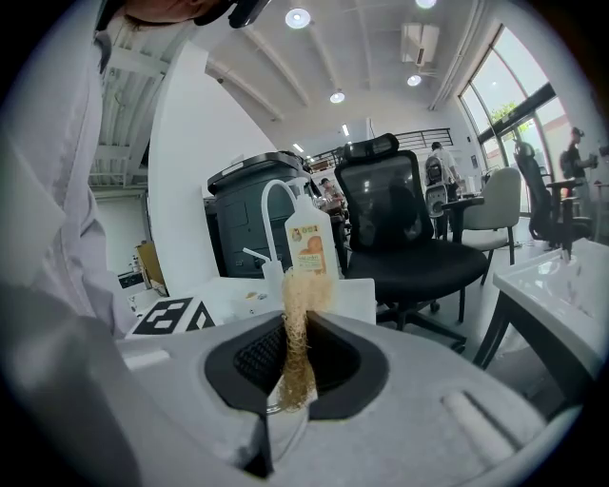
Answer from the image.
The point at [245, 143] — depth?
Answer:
2283 mm
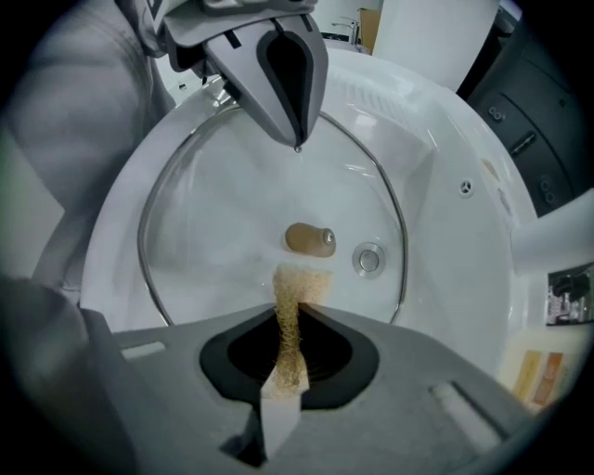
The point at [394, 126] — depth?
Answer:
161 mm
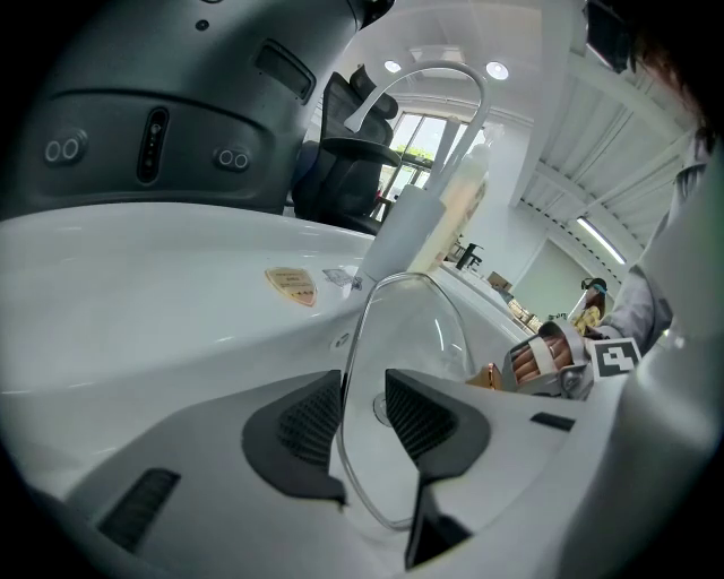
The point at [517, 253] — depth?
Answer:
3238 mm
